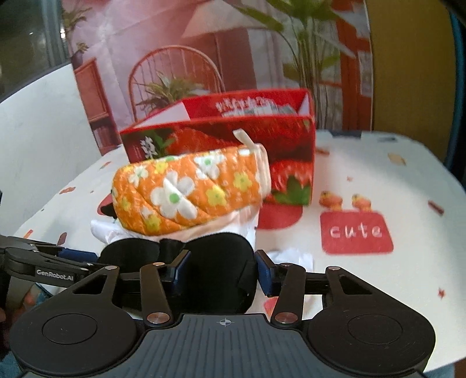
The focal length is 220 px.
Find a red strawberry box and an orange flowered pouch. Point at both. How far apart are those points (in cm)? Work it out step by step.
Red strawberry box: at (277, 118), depth ≈ 22.8 cm
Orange flowered pouch: at (169, 194), depth ≈ 23.4 cm
Difference across the image ≈ 14.8 cm
Depth difference = 23.4 − 22.8 = 0.6 cm
Total distance = √(difference across the image² + depth difference²) = √(14.8² + 0.6²) = 14.8 cm
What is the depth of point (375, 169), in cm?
33.2
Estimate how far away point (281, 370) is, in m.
0.037
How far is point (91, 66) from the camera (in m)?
0.697
